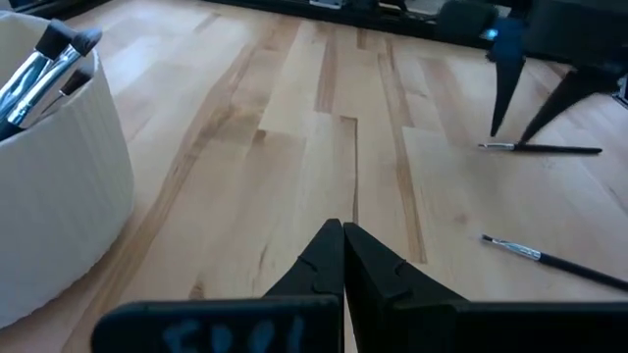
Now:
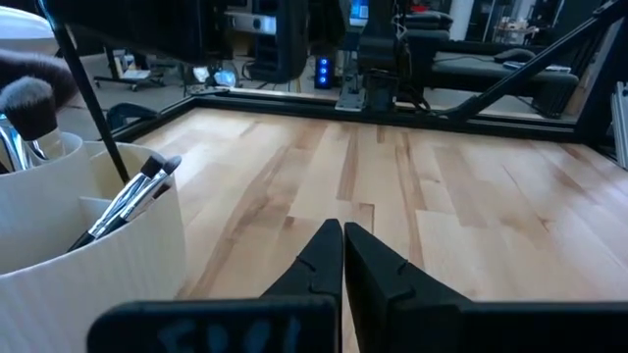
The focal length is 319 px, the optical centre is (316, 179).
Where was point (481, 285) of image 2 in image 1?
[471, 209]
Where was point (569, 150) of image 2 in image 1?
[555, 68]
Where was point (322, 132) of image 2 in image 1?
[294, 32]
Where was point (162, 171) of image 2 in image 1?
[71, 48]
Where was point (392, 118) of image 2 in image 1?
[374, 20]
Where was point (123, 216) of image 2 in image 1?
[12, 119]
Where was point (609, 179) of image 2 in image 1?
[592, 101]
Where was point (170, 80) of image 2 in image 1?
out of view
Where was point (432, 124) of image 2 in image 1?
[417, 30]
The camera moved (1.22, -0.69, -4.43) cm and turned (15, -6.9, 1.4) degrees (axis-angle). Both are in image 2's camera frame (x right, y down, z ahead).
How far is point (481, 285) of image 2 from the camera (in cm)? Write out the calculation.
In image 1: (471, 209)
Lens distortion: small
With the camera's turn undone = (471, 209) rotated by (-15, 6.9, -1.4) degrees = (536, 298)
Parallax in x = 536 - 481 = 55 px
Pixels from centre = 536 - 316 = 220 px
Depth = (focal length * move right - pixels from centre * move ahead) / parallax = (319 * 1.22 - 220 * (-4.43)) / 55 = (389.18 - (-974.6)) / 55 = 1363.78 / 55 = 24.8 cm
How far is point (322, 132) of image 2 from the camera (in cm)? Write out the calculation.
In image 1: (294, 32)
Lens distortion: small
With the camera's turn undone = (294, 32) rotated by (-15, 6.9, -1.4) degrees = (331, 125)
Parallax in x = 331 - 322 = 9 px, too small to triangulate
Depth by eye ≈ 53.4 cm
